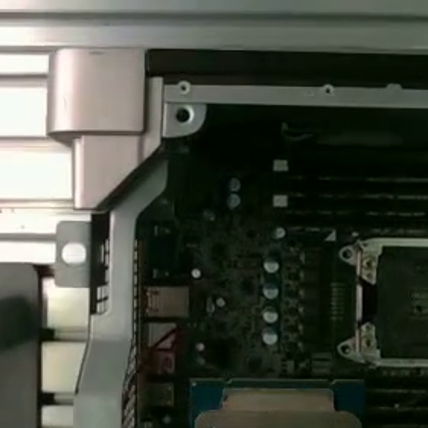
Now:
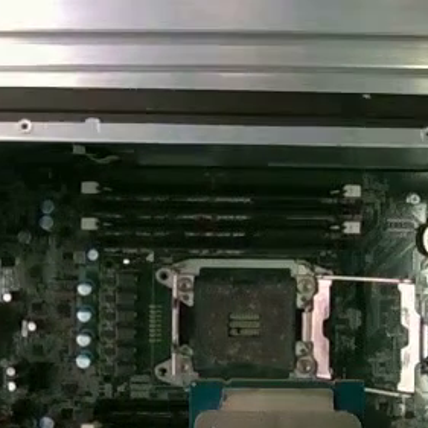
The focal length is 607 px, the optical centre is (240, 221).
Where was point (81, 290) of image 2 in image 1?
[267, 267]
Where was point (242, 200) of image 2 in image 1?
[424, 180]
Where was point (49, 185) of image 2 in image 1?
[232, 164]
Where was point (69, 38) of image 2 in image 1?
[242, 20]
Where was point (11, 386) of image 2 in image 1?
[201, 360]
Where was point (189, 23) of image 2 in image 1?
[360, 6]
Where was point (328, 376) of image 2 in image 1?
out of view
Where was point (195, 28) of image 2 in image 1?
[366, 11]
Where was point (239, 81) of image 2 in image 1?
hidden
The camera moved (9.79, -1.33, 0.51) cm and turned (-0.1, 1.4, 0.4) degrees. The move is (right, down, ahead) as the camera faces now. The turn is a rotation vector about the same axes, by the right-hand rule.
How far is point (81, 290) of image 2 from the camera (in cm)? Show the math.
Same point in image 1: (267, 267)
Lens distortion: small
With the camera's turn undone = (267, 267) rotated by (0.1, -1.4, -0.4) degrees = (252, 266)
Shift in x = 252 - 81 = 171 px
Pixels from centre = 252 - 240 = 12 px
Depth = (focal length × move right - pixels from centre × move ahead) / shift = (607 × 9.79 - 12 × 0.51) / 171 = (5942.53 - 6.12) / 171 = 5936.41 / 171 = 34.7 cm
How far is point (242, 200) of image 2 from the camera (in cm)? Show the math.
Same point in image 1: (424, 180)
Lens distortion: small
With the camera's turn undone = (424, 180) rotated by (0.1, -1.4, -0.4) degrees = (408, 178)
Shift in x = 408 - 242 = 166 px
Pixels from centre = 408 - 240 = 168 px
Depth = (focal length × move right - pixels from centre × move ahead) / shift = (607 × 9.79 - 168 × 0.51) / 166 = (5942.53 - 85.68) / 166 = 5856.85 / 166 = 35.3 cm
